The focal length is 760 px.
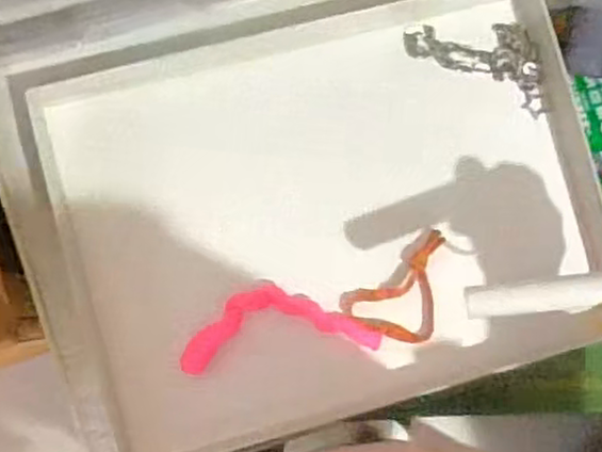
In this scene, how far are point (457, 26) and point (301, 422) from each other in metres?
0.292

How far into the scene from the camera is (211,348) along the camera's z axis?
50.3cm

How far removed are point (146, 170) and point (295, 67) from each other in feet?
0.398

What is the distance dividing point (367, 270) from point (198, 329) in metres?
0.119

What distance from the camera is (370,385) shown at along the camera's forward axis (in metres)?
0.498

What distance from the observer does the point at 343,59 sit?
20.49 inches

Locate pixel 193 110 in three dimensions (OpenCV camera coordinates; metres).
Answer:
(-0.072, -0.077, 0.510)

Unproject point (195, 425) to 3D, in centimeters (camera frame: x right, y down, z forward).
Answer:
(-6.9, 13.1, 49.6)

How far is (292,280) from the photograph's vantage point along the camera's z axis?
0.509m

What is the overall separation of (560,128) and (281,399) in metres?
0.269

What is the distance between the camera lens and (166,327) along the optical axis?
1.647 ft

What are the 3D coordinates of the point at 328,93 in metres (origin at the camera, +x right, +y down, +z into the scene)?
(0.019, -0.090, 0.518)

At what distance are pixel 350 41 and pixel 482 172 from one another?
0.421 feet

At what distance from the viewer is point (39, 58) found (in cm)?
50.7

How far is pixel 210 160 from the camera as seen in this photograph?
51.2 cm

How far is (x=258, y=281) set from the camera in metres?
0.509

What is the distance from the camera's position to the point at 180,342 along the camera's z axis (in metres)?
0.502

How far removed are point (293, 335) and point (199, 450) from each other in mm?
96
